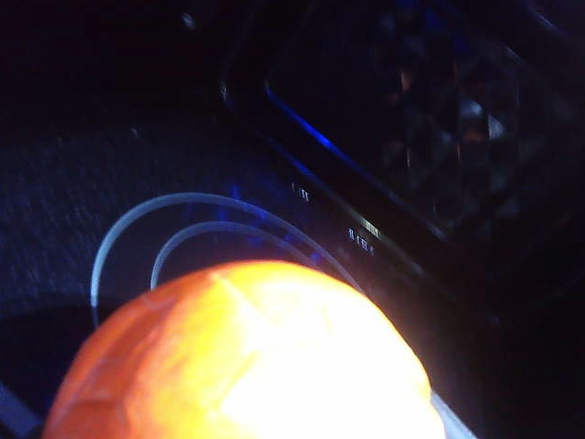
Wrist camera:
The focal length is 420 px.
**Question:** Could you estimate how far point [197, 284] is from the camera, in centimeters? Format: JSON
**Answer:** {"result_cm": 8}

**Question:** please estimate depth for point [324, 187]
Give it in centimeters. Format: JSON
**Answer:** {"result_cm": 32}

**Question:** Point [246, 207] and point [241, 418]: which of them is farther from the lens? Format: JSON
**Answer:** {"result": "point [246, 207]"}

